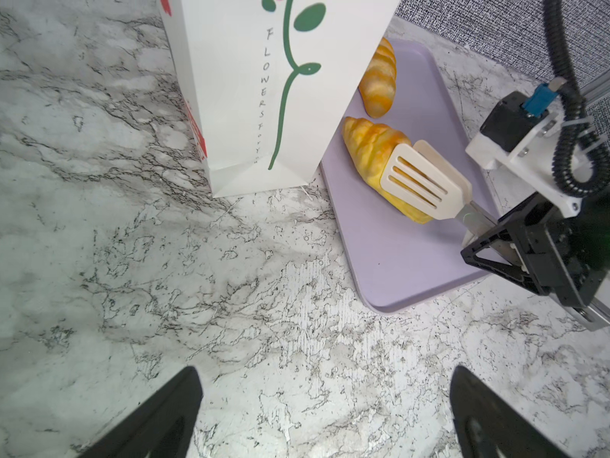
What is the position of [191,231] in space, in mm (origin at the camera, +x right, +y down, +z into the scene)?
(-111, 3, 264)

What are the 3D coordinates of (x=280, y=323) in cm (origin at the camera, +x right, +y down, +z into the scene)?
(-2.4, 8.9, 26.0)

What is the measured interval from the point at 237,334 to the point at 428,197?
24.0 cm

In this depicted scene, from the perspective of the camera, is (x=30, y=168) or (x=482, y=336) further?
(x=482, y=336)

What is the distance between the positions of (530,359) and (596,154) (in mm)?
297

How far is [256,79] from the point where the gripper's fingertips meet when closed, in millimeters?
159

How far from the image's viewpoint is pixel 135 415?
0.071m

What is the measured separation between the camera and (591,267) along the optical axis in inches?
6.78

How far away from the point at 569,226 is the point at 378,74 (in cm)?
27.8

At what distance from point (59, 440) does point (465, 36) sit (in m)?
0.796

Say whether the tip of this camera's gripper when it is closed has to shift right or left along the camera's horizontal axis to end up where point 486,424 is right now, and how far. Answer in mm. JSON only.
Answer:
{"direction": "right", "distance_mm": 45}

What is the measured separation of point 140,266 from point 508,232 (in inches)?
12.76

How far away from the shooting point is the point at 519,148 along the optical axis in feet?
0.600

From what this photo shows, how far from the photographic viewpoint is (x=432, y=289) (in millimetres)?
315

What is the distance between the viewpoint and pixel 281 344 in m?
0.255

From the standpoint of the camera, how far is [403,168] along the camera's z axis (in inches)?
10.93

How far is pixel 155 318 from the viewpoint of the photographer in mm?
235

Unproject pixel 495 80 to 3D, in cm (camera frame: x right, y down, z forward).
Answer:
(38.7, -28.1, 49.8)

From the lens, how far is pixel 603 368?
359mm

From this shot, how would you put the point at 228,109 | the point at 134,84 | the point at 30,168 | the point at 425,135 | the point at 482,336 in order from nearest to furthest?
1. the point at 228,109
2. the point at 30,168
3. the point at 134,84
4. the point at 482,336
5. the point at 425,135

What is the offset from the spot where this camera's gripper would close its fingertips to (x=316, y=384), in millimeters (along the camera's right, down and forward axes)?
(6, 92, 159)

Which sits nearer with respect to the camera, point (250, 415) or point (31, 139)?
point (250, 415)

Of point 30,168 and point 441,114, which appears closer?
point 30,168

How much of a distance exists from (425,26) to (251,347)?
1.984 ft

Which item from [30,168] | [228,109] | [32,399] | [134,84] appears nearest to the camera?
[228,109]

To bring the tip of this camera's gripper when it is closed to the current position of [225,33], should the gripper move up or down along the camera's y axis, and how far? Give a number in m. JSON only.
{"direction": "up", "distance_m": 0.143}

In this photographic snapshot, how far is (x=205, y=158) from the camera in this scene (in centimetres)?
22.0
